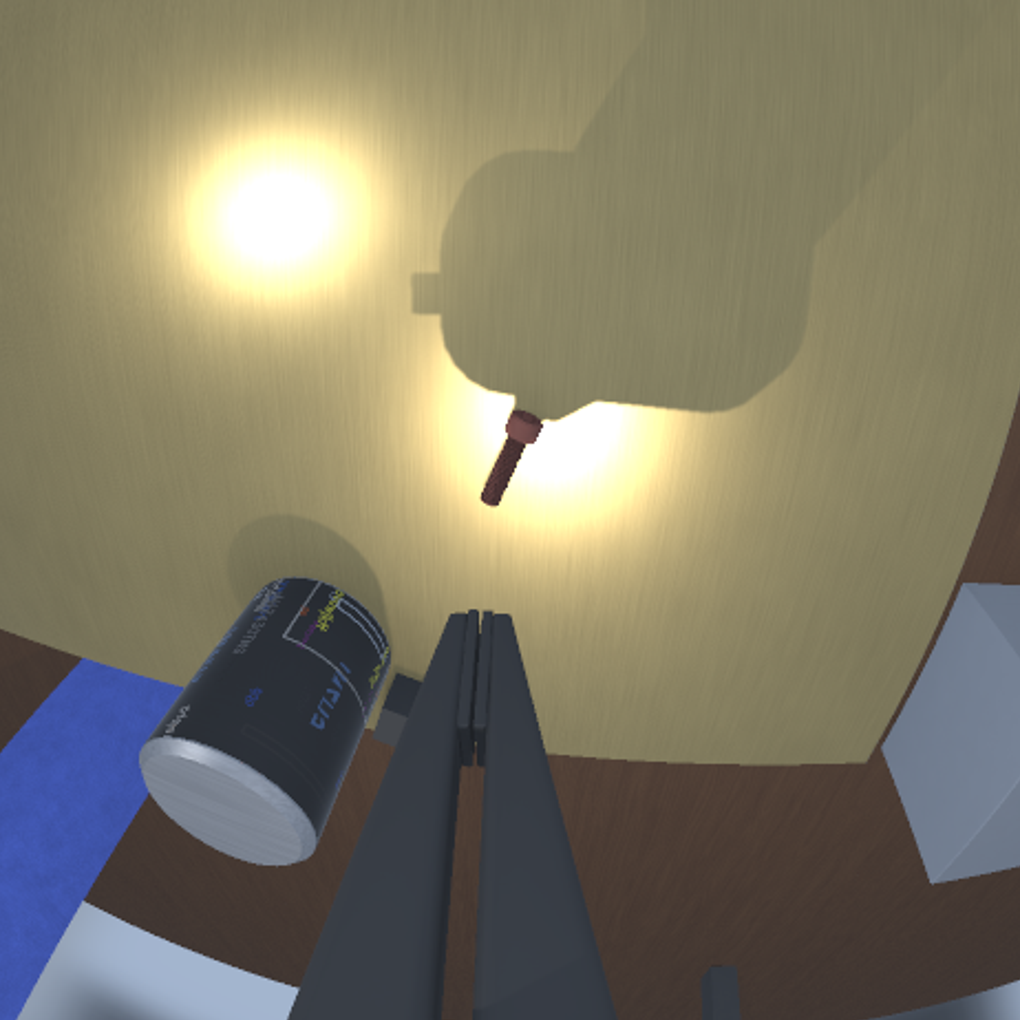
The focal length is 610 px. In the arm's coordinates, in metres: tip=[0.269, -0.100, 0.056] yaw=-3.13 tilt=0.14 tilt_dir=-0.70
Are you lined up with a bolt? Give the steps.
Bolt: pixel (511, 453)
Spot straight below the gripper: (523, 476)
Offset right in the picture: about -0.004 m
Offset up in the picture: about 0.013 m
Picture right, in the arm's axes = (cos(yaw), sin(yaw)) = (cos(-3.13), sin(-3.13)) = (-1.000, -0.012)
Picture up, in the arm's axes = (-sin(yaw), cos(yaw)) = (0.012, -1.000)
Move = offset right * picture right + offset up * picture up = -0.004 * (-1.000, -0.012) + 0.013 * (0.012, -1.000) = (0.004, -0.013) m
New position = tip + move = (0.269, -0.100) + (0.004, -0.013) = (0.273, -0.113) m
Length of the move = sqrt(0.004^2 + (-0.013)^2) = 0.014 m
Lined up (within 0.02 m)? 0.014 < 0.02, so yes
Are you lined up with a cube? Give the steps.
Cube: pixel (396, 709)
Spot straight below the gripper: (523, 476)
Offset right in the picture: about -0.056 m
Offset up in the picture: about -0.109 m
Picture right, in the arm's axes = (cos(yaw), sin(yaw)) = (cos(-3.13), sin(-3.13)) = (-1.000, -0.012)
Picture up, in the arm's axes = (-sin(yaw), cos(yaw)) = (0.012, -1.000)
Move = offset right * picture right + offset up * picture up = -0.056 * (-1.000, -0.012) + (-0.109) * (0.012, -1.000) = (0.055, 0.110) m
New position = tip + move = (0.269, -0.100) + (0.055, 0.110) = (0.324, 0.010) m
Length of the move = sqrt(0.055^2 + 0.110^2) = 0.123 m
Lined up (within 0.02 m)? 0.123 >= 0.02, so no
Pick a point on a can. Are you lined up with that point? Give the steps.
Can: pixel (270, 723)
Spot straight below the gripper: (523, 476)
Offset right in the picture: about -0.079 m
Offset up in the picture: about -0.058 m
Picture right, in the arm's axes = (cos(yaw), sin(yaw)) = (cos(-3.13), sin(-3.13)) = (-1.000, -0.012)
Picture up, in the arm's axes = (-sin(yaw), cos(yaw)) = (0.012, -1.000)
Move = offset right * picture right + offset up * picture up = -0.079 * (-1.000, -0.012) + (-0.058) * (0.012, -1.000) = (0.078, 0.059) m
New position = tip + move = (0.269, -0.100) + (0.078, 0.059) = (0.347, -0.041) m
Length of the move = sqrt(0.078^2 + 0.059^2) = 0.098 m
Lined up (within 0.02 m)? 0.098 >= 0.02, so no
